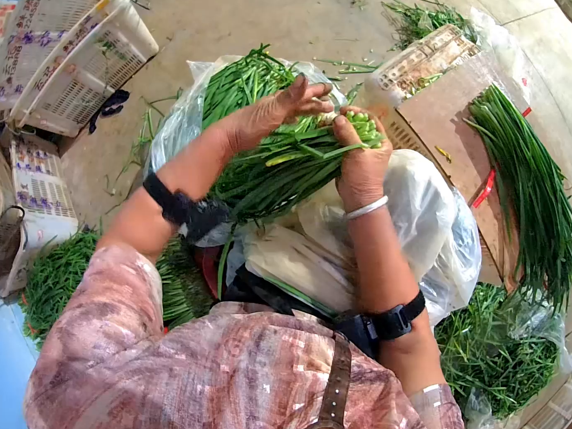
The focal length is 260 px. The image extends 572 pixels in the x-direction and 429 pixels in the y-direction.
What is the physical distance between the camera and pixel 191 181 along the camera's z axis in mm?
278

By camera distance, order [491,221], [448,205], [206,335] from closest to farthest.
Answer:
[206,335], [448,205], [491,221]

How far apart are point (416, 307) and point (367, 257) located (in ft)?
0.284

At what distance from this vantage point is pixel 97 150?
872 millimetres

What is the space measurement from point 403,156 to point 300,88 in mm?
185

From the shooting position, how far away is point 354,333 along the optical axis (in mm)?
269

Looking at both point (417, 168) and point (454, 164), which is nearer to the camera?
point (417, 168)

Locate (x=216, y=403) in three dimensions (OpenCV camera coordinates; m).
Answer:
(-0.047, 0.127, 0.132)

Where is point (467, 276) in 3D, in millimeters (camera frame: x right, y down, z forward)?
(286, 96, 318)

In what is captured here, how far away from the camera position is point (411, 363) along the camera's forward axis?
221 mm

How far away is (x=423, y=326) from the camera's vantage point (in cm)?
24.5

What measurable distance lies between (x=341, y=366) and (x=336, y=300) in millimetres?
130

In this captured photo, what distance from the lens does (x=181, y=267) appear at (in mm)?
678

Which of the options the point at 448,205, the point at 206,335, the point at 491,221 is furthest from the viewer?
the point at 491,221

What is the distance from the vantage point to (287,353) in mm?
195

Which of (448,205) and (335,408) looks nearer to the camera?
(335,408)

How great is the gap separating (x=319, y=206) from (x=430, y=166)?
0.180m

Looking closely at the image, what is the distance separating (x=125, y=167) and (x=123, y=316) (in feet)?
2.941

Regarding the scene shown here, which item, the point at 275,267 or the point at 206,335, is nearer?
the point at 206,335

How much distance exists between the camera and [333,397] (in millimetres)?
161

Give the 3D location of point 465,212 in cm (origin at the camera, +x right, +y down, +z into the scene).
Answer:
(30.8, -0.5, 35.7)

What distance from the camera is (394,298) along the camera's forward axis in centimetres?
26.1

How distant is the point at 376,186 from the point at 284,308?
19.8cm
